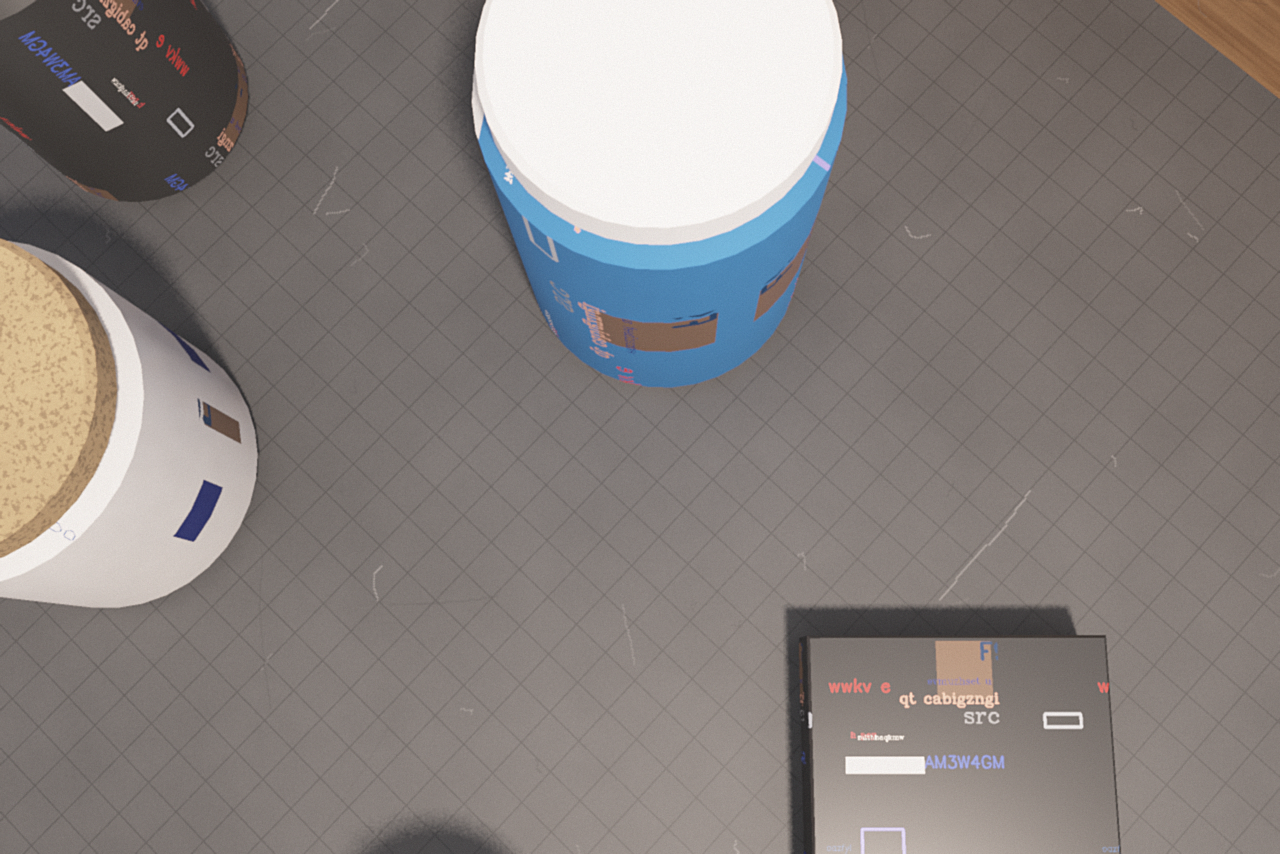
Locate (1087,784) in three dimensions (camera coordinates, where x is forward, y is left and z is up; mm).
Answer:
(358, -126, -100)

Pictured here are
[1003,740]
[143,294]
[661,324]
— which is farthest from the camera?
[143,294]

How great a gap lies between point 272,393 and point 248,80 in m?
0.110

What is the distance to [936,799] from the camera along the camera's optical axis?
0.358 m

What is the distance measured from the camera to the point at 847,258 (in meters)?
0.417

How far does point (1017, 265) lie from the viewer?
0.415 m

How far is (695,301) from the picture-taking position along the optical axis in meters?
0.314

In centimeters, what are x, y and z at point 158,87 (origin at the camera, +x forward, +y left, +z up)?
(37.0, 14.0, 9.9)

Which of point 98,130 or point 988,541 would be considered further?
point 988,541

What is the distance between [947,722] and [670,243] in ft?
0.556

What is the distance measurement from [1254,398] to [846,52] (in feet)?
0.570

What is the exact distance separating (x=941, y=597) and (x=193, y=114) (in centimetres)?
27.5

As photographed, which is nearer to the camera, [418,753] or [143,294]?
[418,753]

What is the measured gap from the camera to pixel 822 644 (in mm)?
367

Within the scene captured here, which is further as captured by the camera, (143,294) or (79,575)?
(143,294)

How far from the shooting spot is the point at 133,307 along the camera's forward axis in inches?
13.64

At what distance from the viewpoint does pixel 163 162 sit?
0.400 m

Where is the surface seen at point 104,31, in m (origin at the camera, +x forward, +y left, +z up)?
(0.336, 0.141, 0.104)

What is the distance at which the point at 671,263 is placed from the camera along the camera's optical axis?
0.285m

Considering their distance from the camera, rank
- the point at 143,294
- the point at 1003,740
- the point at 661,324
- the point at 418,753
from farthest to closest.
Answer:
the point at 143,294 → the point at 418,753 → the point at 1003,740 → the point at 661,324

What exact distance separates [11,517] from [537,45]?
160 millimetres

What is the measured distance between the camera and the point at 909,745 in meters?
0.361

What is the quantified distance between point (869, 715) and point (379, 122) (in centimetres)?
25.0
